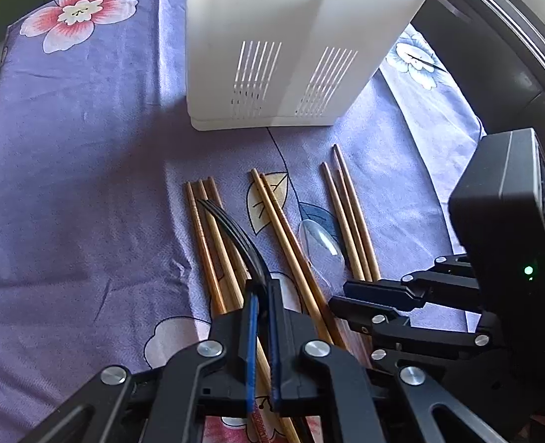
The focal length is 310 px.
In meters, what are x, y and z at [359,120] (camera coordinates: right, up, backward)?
(0.087, 0.099, -0.281)

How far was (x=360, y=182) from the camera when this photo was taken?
0.26 m

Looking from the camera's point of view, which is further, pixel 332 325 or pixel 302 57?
pixel 332 325

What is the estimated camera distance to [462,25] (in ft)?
1.71

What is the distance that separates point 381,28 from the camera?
15.5 centimetres

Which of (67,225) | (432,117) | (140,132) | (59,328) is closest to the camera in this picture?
(59,328)

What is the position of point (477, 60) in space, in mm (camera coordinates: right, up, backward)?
(508, 388, -547)

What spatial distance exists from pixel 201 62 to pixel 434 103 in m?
0.30

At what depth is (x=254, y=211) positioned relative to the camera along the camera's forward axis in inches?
8.83

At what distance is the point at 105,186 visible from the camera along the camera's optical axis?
0.668 ft

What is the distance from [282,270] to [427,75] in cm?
34.3

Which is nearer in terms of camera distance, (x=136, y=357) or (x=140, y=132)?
(x=136, y=357)

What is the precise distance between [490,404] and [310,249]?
6.49 inches

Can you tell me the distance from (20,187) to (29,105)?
3.60 inches

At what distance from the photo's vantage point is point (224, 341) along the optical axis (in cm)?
7.9

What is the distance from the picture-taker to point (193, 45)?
0.15 m

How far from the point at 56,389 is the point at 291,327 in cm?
18.5

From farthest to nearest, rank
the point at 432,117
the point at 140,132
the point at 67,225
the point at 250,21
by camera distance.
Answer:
the point at 432,117, the point at 140,132, the point at 67,225, the point at 250,21

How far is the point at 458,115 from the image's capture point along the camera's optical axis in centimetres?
33.5

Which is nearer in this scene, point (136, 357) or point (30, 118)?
point (136, 357)

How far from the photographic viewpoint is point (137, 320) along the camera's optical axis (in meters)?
0.18

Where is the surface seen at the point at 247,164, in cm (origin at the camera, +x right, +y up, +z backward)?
(-2.0, 4.5, -23.5)

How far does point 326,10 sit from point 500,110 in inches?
27.74
